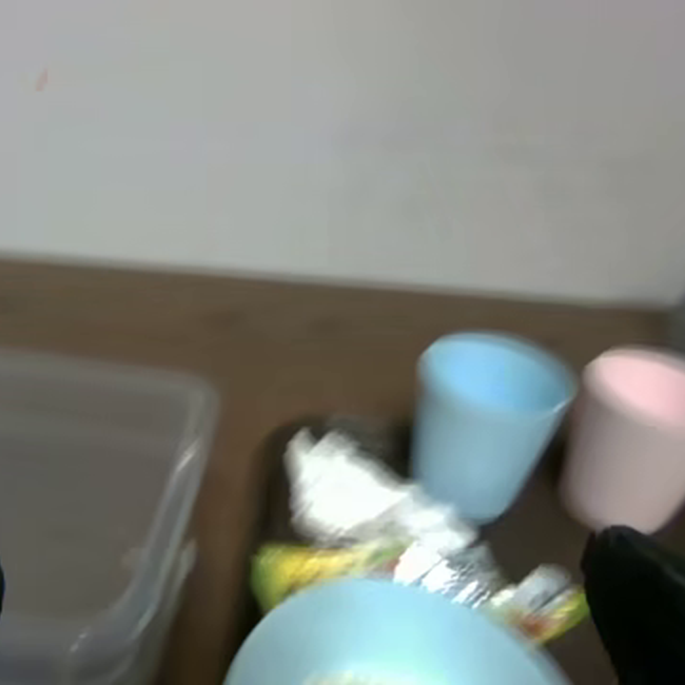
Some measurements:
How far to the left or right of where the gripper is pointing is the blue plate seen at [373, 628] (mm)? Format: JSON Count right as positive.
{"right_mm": 31}
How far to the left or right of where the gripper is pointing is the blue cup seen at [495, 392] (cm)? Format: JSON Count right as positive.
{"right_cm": 11.5}
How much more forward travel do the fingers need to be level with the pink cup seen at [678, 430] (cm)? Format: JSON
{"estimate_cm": 17.4}
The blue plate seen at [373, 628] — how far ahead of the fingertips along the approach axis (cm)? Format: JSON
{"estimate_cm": 9.7}
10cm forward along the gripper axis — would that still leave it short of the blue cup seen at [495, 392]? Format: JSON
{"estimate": true}
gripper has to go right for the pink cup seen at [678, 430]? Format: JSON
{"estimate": true}
